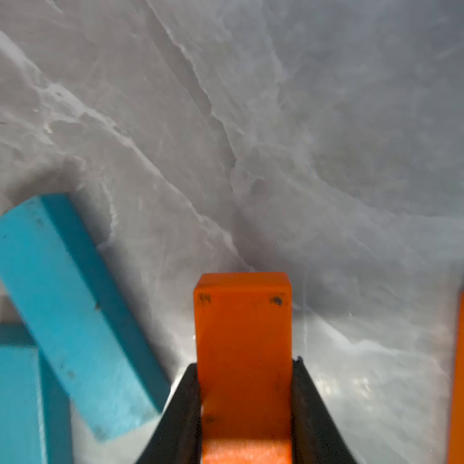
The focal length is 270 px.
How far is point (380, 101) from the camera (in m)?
0.104
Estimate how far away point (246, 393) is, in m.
0.085
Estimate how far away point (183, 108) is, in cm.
10.6
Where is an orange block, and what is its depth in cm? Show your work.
Pixel: (244, 302)
Edge pixels: (197, 372), (292, 371)
Apparent span = √((292 − 197)² + (372 − 371)²) = 95 px
True span ≈ 3.0 cm
Distance = focal length × true span ÷ apparent span = 270 × 3.0 ÷ 95 = 8.5 cm
